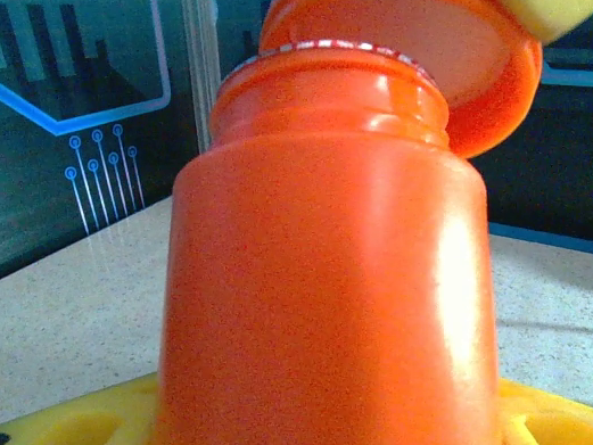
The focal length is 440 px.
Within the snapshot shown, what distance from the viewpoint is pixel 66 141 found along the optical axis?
613 mm

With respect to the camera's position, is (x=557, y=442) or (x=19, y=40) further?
(x=19, y=40)

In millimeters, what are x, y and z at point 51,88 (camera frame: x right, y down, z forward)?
(-315, -173, 583)

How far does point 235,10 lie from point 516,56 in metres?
0.747

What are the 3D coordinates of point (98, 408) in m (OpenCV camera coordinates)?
(-0.031, 0.029, 0.070)

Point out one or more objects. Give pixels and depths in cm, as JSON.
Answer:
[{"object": "upright orange pill bottle", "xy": [328, 299], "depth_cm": 5.0}]

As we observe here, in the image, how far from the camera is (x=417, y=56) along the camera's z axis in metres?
0.077

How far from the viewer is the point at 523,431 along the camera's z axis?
0.061 meters

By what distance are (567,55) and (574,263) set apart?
0.259 m

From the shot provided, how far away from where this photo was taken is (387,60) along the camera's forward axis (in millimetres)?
60

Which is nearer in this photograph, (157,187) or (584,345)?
(584,345)

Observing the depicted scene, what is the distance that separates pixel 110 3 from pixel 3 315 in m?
0.437

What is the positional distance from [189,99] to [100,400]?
2.575ft

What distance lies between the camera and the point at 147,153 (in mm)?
740

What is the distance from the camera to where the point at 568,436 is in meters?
0.063

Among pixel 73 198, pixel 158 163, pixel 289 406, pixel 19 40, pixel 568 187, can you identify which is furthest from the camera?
pixel 158 163

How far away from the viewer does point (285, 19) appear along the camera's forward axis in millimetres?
79

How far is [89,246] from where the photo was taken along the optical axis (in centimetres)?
61.2
